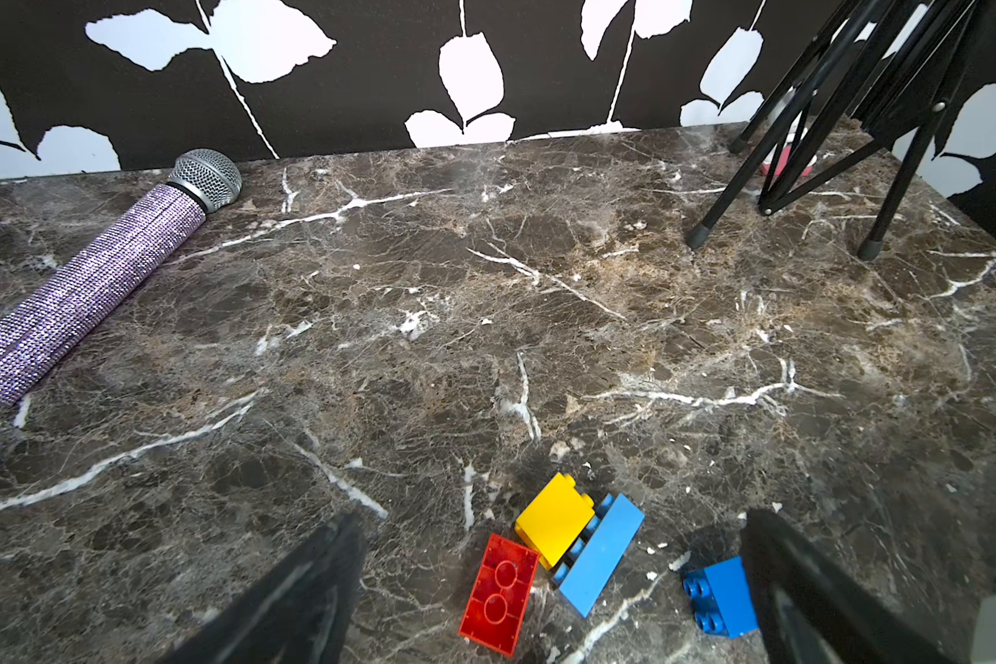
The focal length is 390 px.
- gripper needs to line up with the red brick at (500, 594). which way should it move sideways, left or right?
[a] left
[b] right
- [a] left
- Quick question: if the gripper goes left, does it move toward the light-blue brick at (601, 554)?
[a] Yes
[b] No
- [b] No
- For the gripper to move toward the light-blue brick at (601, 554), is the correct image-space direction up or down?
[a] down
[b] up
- [a] down
